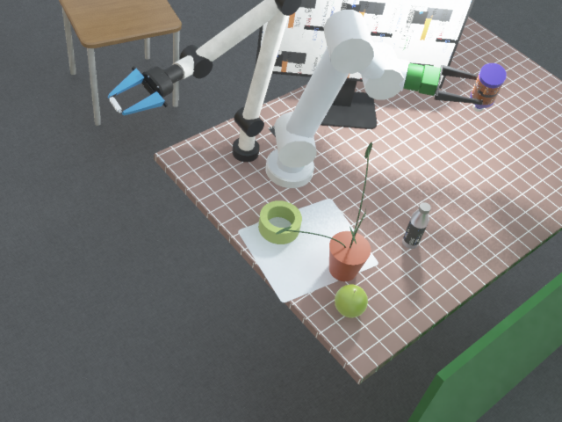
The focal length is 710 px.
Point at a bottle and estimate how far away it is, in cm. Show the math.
Location: (488, 85)
Opposite edges: (476, 82), (498, 93)
Size in pixels = √((498 − 476)² + (93 − 82)²) = 25 px
Actual size ≈ 6.4 cm
Depth = focal length × actual size / size in pixels = 710 × 6.4 / 25 = 181.8 cm
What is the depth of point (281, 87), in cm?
359.9
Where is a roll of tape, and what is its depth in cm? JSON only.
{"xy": [284, 213], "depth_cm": 196.5}
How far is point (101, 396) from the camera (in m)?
2.433
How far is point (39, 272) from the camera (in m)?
2.724
